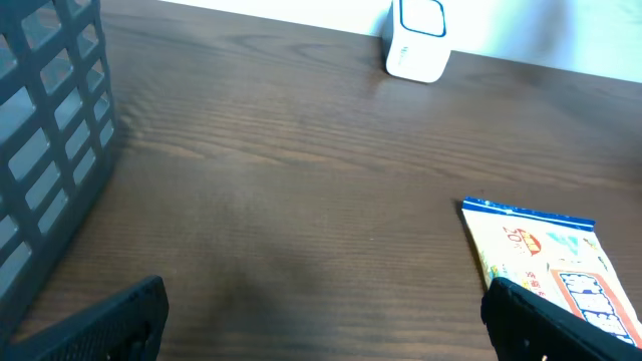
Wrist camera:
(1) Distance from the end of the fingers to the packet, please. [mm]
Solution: My estimate: 267 millimetres.
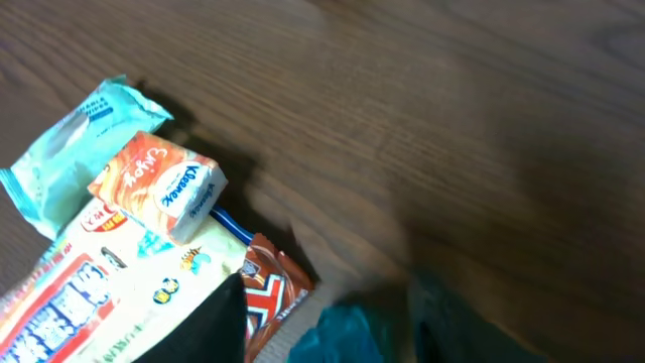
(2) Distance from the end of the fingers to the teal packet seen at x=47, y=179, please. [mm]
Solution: My estimate: 232 millimetres.
